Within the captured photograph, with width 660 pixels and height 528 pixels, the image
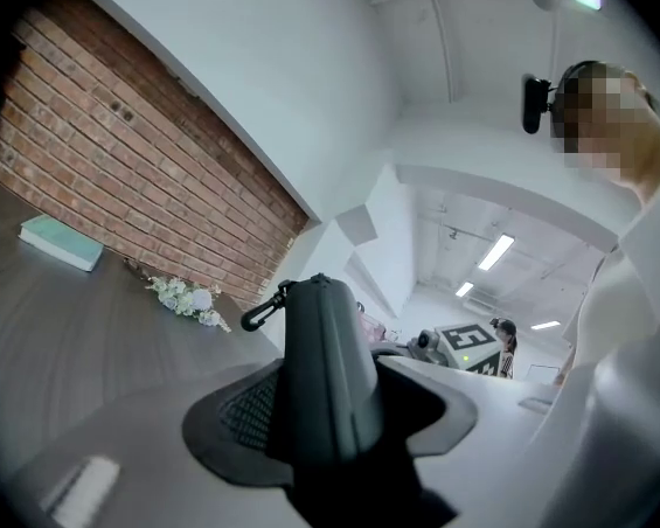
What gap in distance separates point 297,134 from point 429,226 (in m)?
3.264

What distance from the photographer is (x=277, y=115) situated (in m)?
0.641

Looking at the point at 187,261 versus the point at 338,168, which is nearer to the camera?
the point at 187,261

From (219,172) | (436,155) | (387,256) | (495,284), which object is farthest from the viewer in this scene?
(495,284)

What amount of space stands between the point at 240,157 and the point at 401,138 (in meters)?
1.358

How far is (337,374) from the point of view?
0.083m

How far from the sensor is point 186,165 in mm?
551

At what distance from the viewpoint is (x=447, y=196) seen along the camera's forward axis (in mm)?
2362

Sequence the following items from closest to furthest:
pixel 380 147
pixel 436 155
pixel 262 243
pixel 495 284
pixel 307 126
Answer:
pixel 307 126
pixel 262 243
pixel 436 155
pixel 380 147
pixel 495 284

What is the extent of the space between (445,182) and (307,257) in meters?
1.204

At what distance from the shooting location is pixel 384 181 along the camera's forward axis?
116.7cm

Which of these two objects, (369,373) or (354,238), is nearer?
(369,373)

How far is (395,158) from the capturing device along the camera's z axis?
3.975ft

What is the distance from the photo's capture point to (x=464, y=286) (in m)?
4.128

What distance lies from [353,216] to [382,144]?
33.34 inches

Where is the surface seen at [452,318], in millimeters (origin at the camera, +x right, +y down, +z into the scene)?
(3822, 1664, 4658)

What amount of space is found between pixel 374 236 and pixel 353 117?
87.2cm

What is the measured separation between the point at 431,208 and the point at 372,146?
208.5 cm

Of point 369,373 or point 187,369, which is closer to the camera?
point 369,373

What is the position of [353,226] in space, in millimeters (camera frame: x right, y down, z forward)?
(163, -268, 1217)

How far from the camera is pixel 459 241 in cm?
306.3

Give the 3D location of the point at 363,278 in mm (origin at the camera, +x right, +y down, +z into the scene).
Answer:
(443, 190, 2270)

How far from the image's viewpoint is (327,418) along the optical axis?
0.066 meters
